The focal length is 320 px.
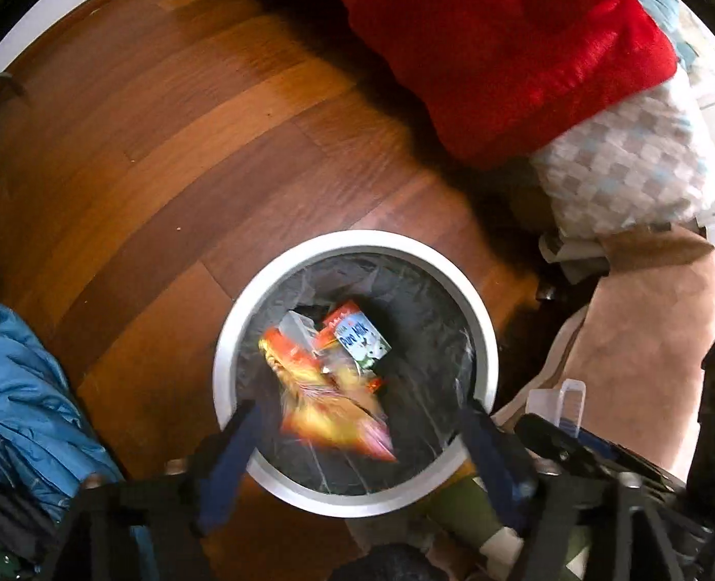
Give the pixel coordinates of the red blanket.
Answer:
(510, 57)

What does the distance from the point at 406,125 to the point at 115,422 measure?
2.640ft

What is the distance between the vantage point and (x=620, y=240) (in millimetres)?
409

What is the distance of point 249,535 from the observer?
0.422 meters

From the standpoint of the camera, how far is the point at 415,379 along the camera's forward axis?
14.51 inches

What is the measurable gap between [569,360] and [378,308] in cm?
29.1

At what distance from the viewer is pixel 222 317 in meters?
0.471

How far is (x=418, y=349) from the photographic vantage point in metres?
0.367

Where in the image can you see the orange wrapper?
[325, 401]

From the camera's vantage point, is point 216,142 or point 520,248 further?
point 520,248

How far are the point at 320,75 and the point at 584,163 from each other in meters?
0.539

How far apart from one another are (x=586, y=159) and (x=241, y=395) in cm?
54.7

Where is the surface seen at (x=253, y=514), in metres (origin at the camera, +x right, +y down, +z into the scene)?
(-0.188, 0.393, 0.432)

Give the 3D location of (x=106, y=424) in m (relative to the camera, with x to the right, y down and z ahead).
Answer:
(-0.448, 0.224, 0.386)

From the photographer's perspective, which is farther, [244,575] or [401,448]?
[244,575]

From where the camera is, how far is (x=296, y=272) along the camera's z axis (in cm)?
24.1

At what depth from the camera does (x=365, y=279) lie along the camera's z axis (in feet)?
1.089

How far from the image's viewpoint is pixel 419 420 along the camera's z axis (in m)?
0.331

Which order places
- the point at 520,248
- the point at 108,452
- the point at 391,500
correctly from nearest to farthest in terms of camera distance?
the point at 391,500
the point at 108,452
the point at 520,248
